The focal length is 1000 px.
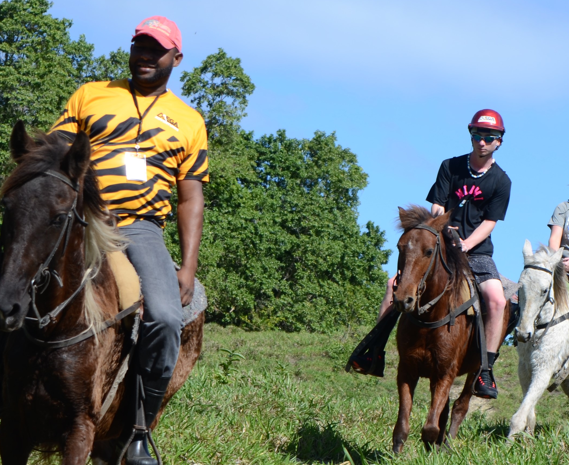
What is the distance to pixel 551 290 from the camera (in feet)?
35.4

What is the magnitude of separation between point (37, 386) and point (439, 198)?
18.1 feet

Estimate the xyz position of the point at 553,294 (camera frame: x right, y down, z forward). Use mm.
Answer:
(2976, 683, 10934)

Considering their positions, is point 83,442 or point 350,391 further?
point 350,391

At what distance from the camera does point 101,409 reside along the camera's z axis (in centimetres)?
522

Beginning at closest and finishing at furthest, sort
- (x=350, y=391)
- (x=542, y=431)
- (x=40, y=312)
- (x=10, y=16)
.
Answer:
(x=40, y=312) < (x=542, y=431) < (x=350, y=391) < (x=10, y=16)

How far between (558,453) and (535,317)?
3.04m

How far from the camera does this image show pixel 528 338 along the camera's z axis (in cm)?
1042

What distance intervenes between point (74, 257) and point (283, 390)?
7326 mm

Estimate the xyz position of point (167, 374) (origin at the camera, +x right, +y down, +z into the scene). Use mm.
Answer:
(-631, 769, 5447)

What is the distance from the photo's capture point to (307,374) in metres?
19.9

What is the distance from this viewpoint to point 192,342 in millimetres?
6298

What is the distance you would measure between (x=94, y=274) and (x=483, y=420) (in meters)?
8.48

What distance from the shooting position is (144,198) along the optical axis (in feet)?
18.2

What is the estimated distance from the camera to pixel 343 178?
56.1 m

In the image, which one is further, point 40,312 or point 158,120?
point 158,120

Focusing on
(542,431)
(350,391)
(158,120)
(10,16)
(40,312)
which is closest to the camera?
(40,312)

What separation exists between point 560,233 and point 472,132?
8.29 ft

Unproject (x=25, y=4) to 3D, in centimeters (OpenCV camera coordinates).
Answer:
(-1015, -898, 4032)

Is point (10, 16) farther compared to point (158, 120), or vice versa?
point (10, 16)

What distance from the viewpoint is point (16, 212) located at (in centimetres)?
449

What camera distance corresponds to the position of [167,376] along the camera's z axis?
5.45 metres

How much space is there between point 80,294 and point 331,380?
14729mm
